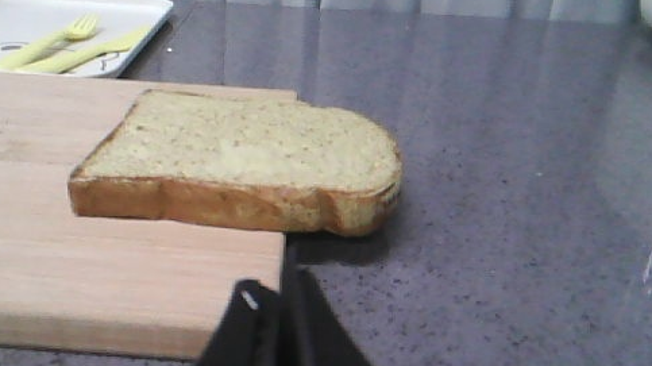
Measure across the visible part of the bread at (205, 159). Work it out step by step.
Physical size ≈ 13.8 cm
Opposite edges: (93, 150), (400, 175)
Size in the image = √((400 − 93)² + (175 − 150)²) = 308 px
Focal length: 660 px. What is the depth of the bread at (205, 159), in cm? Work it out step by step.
Distance from the camera = focal length × physical size ÷ size in the image = 660 × 13.8 ÷ 308 = 29.6 cm
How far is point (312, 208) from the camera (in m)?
0.275
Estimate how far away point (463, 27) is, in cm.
69.6
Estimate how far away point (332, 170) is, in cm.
29.5
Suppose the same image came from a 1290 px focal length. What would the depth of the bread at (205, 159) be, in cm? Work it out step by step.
Distance from the camera = focal length × physical size ÷ size in the image = 1290 × 13.8 ÷ 308 = 57.8 cm
